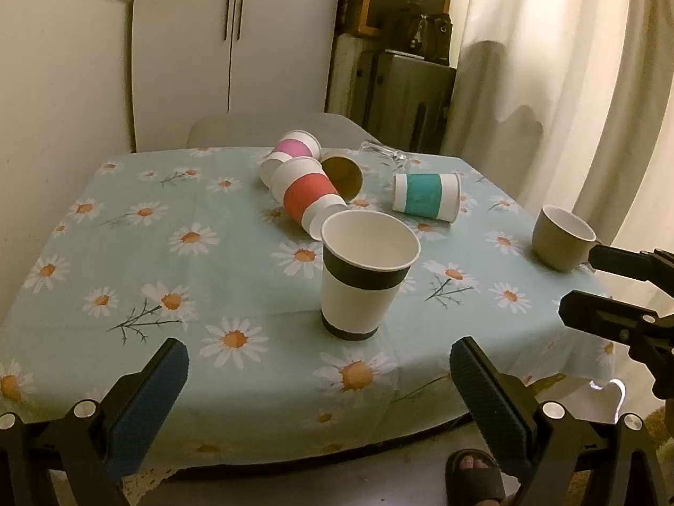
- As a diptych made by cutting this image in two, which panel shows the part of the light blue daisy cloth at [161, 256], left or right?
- left
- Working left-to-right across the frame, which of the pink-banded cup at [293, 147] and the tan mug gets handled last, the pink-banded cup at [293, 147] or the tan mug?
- the tan mug
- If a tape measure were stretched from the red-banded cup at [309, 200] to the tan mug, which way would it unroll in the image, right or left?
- right
